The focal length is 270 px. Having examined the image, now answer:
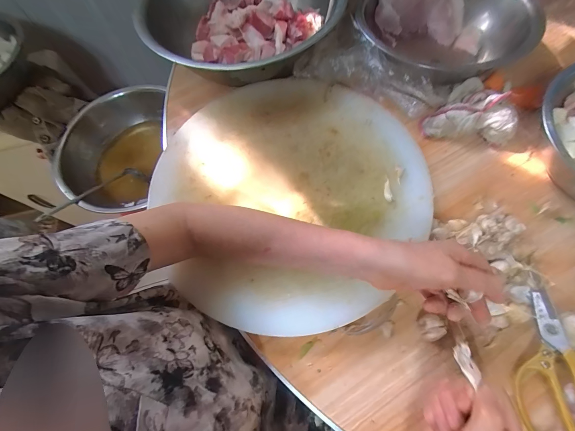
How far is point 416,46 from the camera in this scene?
1.786 feet

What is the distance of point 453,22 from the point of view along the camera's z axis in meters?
0.516

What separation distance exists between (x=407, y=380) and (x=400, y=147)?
1.041 ft

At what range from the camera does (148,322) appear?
9.94 inches

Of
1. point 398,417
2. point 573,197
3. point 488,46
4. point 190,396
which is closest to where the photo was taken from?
point 190,396

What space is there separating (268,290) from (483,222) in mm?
314

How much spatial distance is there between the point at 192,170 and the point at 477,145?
46.6cm

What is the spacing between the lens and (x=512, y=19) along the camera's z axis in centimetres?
43.3

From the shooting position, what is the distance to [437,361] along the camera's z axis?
33.7 centimetres

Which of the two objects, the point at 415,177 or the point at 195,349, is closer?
the point at 195,349

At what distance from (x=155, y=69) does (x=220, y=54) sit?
0.502 metres

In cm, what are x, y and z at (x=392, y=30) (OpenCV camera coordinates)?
(20.4, -36.1, 52.7)

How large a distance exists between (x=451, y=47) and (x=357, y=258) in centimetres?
48.6

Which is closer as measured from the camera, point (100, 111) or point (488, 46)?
point (488, 46)

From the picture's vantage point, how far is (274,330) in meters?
0.344

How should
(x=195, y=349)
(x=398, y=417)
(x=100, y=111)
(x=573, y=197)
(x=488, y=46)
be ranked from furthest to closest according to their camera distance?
(x=100, y=111)
(x=488, y=46)
(x=573, y=197)
(x=398, y=417)
(x=195, y=349)

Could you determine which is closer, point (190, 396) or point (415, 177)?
point (190, 396)

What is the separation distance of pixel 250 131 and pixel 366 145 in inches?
7.56

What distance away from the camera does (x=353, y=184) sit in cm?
40.5

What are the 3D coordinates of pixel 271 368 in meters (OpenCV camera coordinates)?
(-0.021, 0.197, 0.349)

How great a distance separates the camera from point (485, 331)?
344 mm

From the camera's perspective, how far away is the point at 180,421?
0.716ft

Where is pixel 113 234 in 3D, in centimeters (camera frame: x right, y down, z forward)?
(-16.8, 1.9, 26.1)
